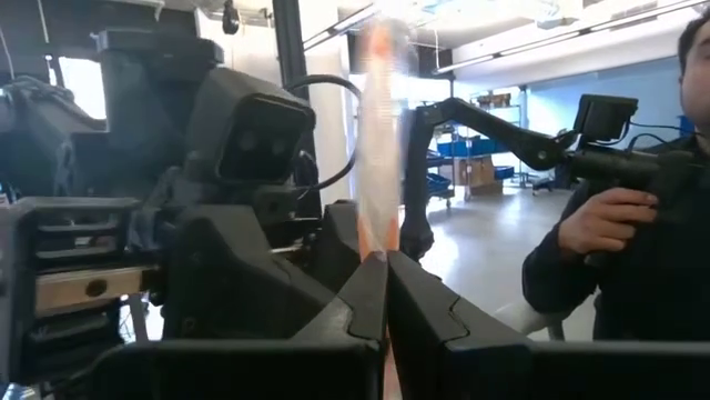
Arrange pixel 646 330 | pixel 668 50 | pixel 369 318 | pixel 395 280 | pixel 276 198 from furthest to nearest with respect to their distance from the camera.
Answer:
pixel 668 50
pixel 646 330
pixel 276 198
pixel 395 280
pixel 369 318

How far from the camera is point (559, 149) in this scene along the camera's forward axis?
469mm

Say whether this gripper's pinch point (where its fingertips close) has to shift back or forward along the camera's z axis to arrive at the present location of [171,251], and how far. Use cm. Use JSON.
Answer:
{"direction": "forward", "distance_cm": 2.1}

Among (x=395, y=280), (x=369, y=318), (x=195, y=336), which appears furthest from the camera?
(x=195, y=336)

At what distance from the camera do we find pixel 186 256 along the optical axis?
12.9cm

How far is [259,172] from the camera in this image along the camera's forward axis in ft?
0.615

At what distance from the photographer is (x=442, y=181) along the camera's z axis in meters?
5.139

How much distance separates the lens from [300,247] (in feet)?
0.636

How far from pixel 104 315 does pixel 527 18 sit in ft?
18.494

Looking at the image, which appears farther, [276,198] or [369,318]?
[276,198]

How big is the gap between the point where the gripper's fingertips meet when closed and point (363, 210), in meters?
0.019

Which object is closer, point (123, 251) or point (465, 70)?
point (123, 251)

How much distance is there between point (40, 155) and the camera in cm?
29.6

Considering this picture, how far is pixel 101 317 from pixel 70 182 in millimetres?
129

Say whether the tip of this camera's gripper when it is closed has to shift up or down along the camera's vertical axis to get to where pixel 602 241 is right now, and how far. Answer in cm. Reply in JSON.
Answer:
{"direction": "down", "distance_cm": 3.1}

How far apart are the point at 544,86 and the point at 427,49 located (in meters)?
1.711

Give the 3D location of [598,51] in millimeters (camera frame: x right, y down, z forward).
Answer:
(3097, -1942, 4560)

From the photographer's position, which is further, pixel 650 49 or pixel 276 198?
pixel 650 49

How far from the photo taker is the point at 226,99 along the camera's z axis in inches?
6.64

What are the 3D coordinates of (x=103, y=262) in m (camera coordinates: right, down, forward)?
(-0.093, 0.022, 0.130)

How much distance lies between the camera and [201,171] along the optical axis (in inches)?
6.97

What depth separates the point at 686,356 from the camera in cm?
3.4

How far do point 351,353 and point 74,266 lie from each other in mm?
131

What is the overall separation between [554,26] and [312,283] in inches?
220.99

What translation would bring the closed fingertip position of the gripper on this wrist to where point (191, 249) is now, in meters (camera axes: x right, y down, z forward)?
(-0.070, -0.002, 0.020)

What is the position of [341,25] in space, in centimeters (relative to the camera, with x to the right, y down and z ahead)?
(-18.2, -201.3, 404.7)

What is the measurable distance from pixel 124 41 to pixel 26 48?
4752 millimetres
